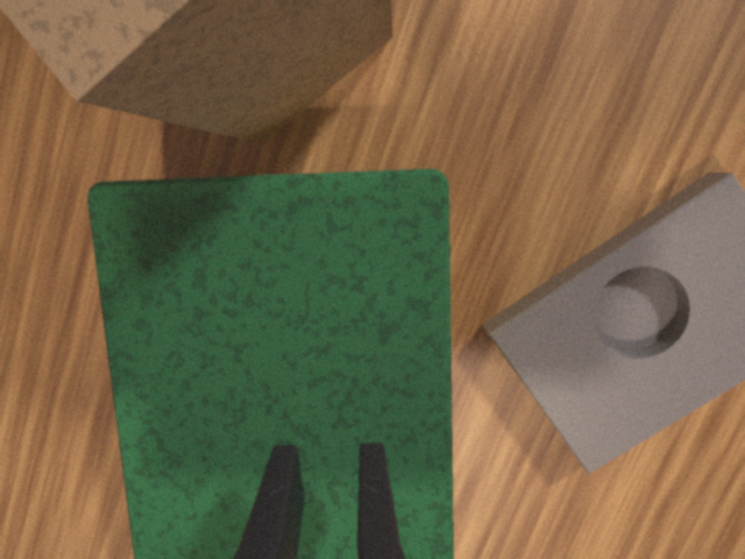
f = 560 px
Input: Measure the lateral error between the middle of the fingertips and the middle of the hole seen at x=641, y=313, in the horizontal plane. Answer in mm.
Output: 72 millimeters
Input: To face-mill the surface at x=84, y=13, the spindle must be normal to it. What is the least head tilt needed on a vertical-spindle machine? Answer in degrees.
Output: 0°
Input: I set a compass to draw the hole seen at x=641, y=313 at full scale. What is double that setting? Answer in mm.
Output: 23 millimeters
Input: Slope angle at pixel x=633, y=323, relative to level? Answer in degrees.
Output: 0°
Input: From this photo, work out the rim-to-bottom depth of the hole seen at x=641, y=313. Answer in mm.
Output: 6 millimeters
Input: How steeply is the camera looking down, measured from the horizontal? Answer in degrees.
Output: 79°
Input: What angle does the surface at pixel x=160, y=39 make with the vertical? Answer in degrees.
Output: 0°
